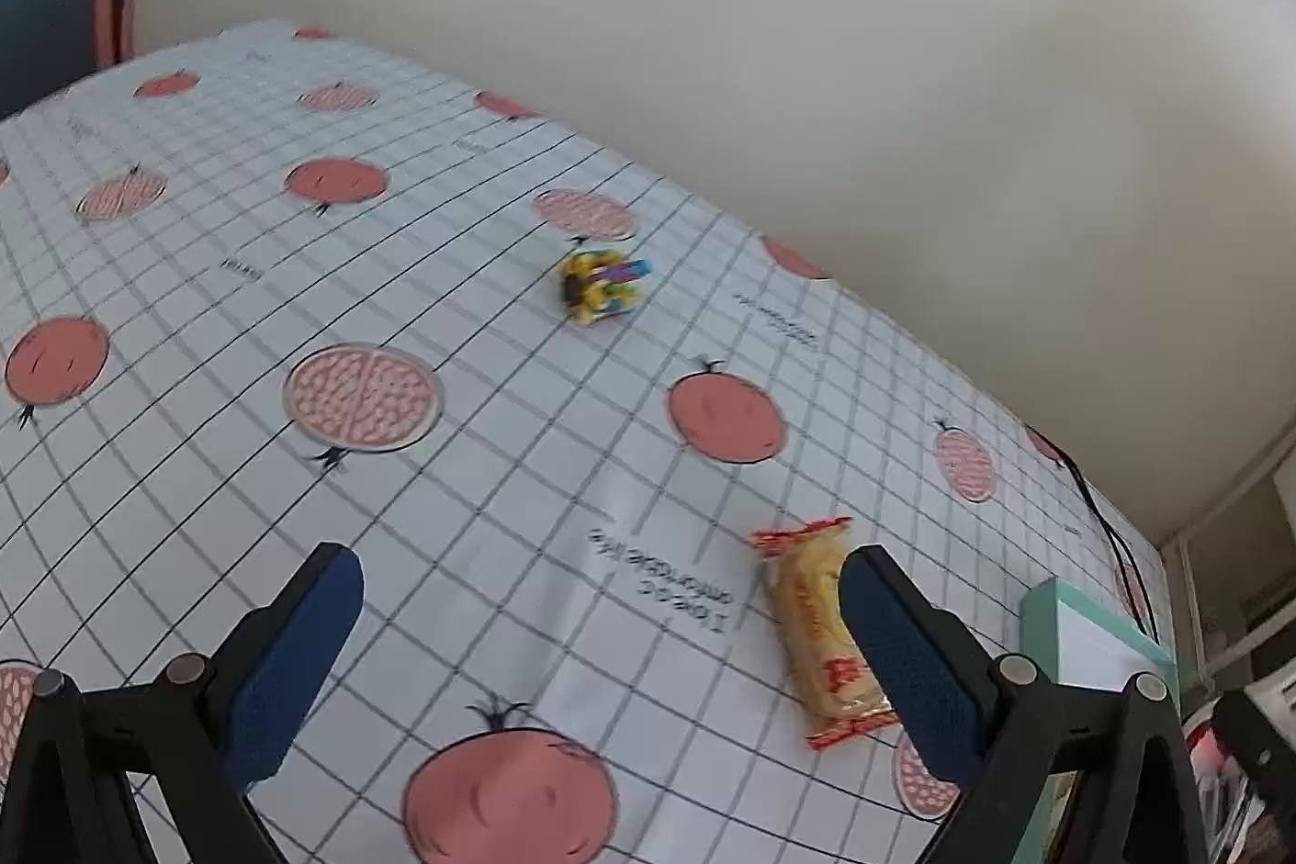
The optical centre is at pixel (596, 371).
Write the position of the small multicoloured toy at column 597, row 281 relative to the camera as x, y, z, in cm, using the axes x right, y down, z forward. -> (0.0, -5.4, 28.4)
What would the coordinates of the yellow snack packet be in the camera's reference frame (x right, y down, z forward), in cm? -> (9.9, 12.5, 18.3)
